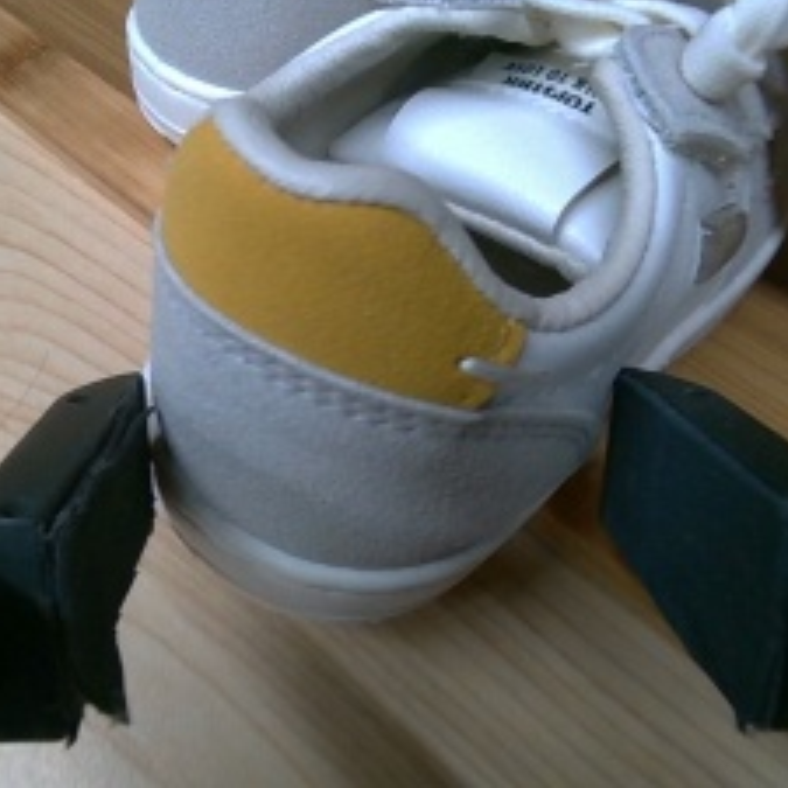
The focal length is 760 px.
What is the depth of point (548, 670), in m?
0.12
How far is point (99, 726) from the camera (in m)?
0.12
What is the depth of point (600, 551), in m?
0.14
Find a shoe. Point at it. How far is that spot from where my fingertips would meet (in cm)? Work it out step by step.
Where the fingertips would meet: at (377, 411), depth: about 11.2 cm
Shoe: at (397, 215), depth: about 6.9 cm
Forward = object depth - fingertip depth = 6.9 - 11.2 = -4.3 cm
Right of the fingertips: about -0.2 cm
Down from the fingertips: about -2.0 cm
Straight-line distance = sqrt(forward^2 + right^2 + down^2) = sqrt((-4.3)^2 + (-0.2)^2 + (-2.0)^2) = 4.7 cm
